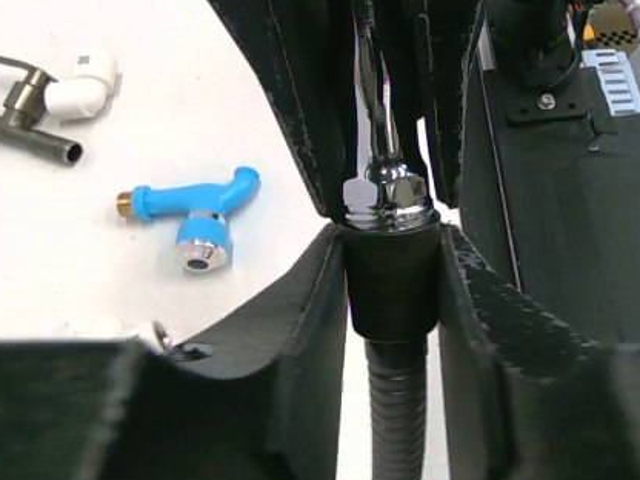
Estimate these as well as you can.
The white elbow fitting at (77,97) measures 3.7 centimeters across.
Measured point to point, the white elbow fitting at (77,97) and the blue faucet at (203,246) are 19.7 centimeters apart.
Measured from the camera, the grey-brown faucet at (13,126) is 51.4 centimeters away.
Relative to the camera, the white elbow fitting at (77,97) sits at a depth of 51.4 centimeters.
